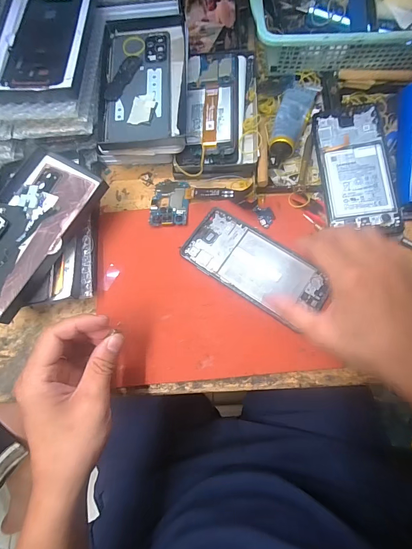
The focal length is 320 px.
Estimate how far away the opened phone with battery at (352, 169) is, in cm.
36.9
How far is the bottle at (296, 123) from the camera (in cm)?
40.5
